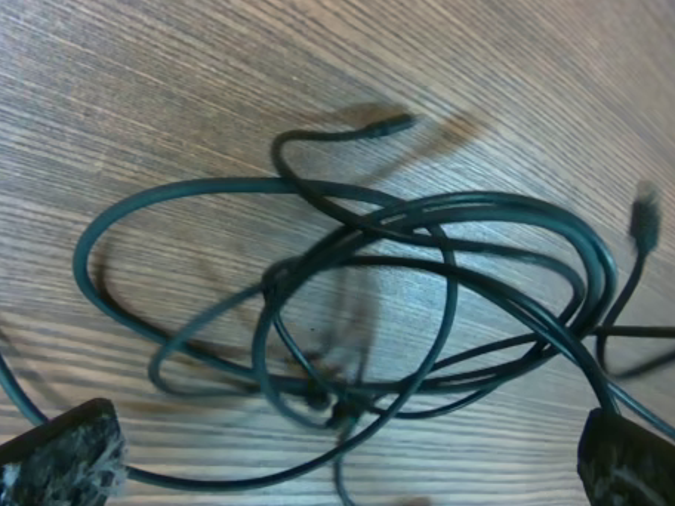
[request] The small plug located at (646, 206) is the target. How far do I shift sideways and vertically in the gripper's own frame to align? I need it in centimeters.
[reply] right 18.2cm, down 3.0cm
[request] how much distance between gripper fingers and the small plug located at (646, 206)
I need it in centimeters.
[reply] ~28.1cm
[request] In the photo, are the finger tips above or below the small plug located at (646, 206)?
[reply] below
